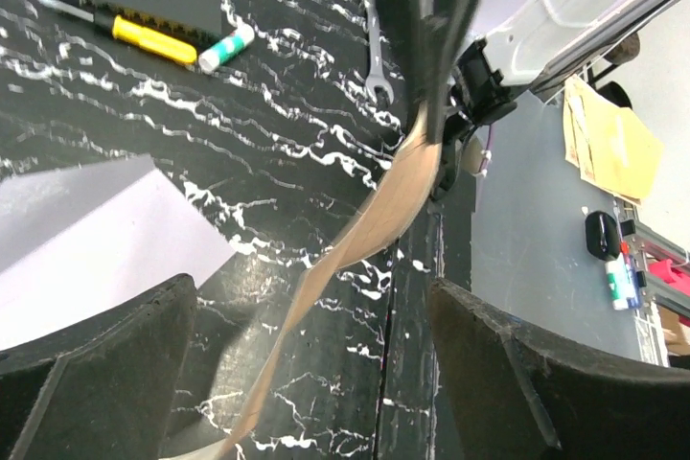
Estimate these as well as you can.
how far forward must the claw go to be level with the green-and-white glue stick located at (215,57)
Answer in inches.
=> That'd be 14.0 inches.
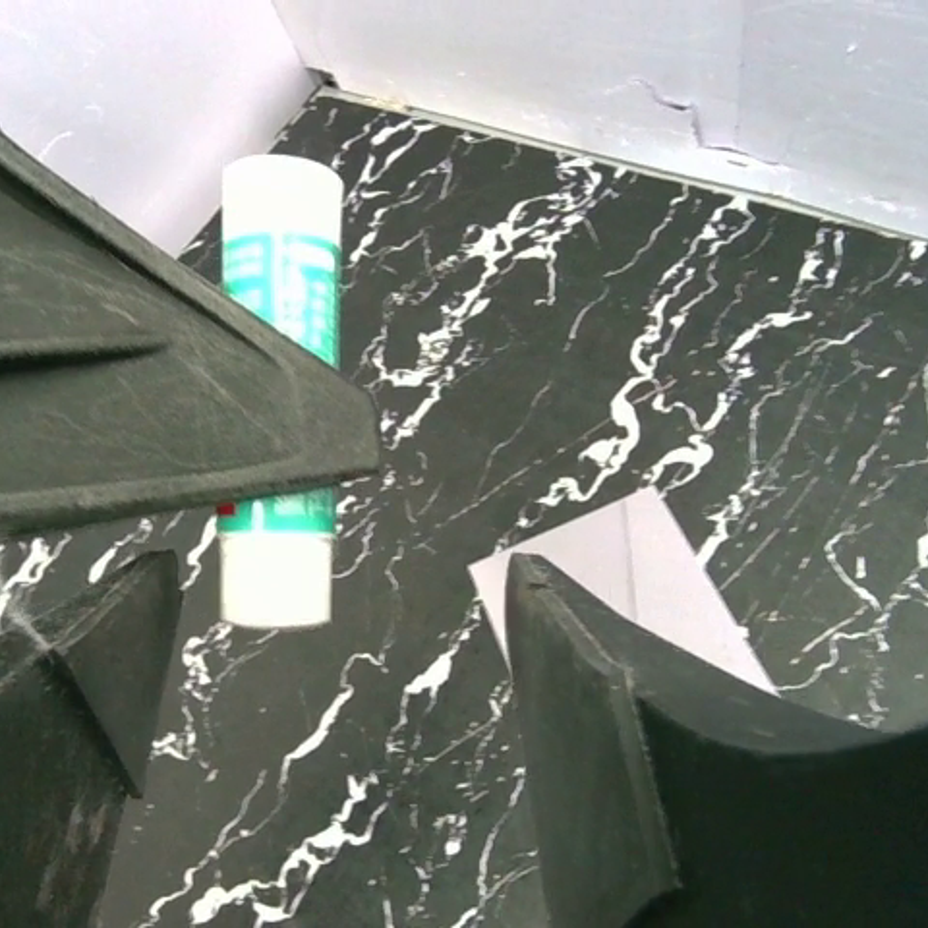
how far forward must the claw go to be level with the small white cylinder located at (279,192)
Answer in inches.
=> That'd be 1.4 inches.
